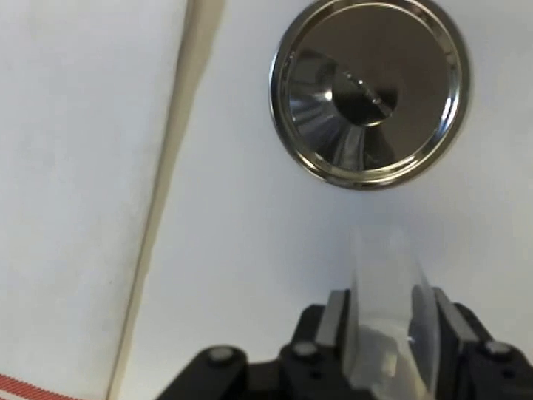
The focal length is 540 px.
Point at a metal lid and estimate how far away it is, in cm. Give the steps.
Position in the image: (369, 76)
Opposite edges: (270, 94), (468, 94)
Apparent size = 468 − 270 = 198 px
Physical size ≈ 9.7 cm
Distance from the camera = focal length × physical size ÷ apparent size = 540 × 9.7 ÷ 198 = 26.5 cm
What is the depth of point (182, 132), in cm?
28.4
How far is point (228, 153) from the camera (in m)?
0.285
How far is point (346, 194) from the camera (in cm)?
28.8
